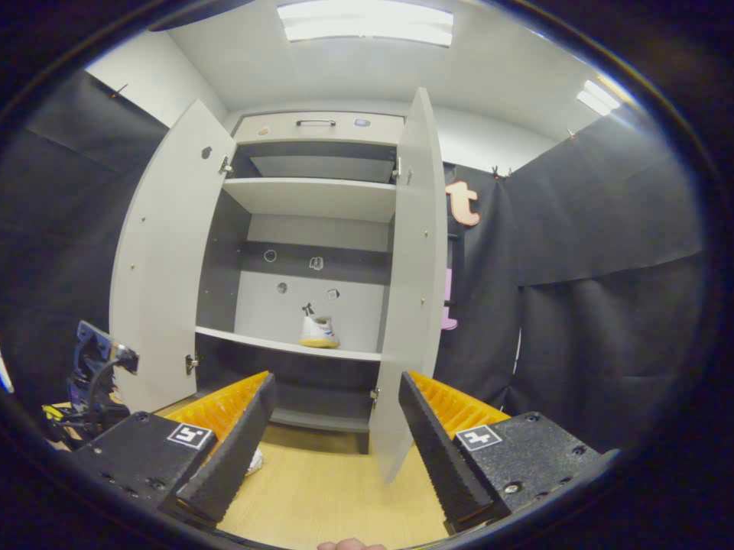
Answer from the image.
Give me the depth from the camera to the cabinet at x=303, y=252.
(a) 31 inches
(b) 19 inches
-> (a) 31 inches
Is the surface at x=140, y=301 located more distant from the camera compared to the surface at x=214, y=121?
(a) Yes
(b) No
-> (b) No
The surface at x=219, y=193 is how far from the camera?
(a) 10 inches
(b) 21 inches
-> (b) 21 inches
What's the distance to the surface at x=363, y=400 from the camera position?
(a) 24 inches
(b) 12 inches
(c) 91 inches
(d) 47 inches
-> (a) 24 inches
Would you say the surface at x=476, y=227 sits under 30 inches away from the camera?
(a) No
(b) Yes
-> (a) No
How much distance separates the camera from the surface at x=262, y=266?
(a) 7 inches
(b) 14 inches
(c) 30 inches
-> (c) 30 inches
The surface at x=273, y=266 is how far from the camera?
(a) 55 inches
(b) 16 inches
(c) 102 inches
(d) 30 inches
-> (d) 30 inches
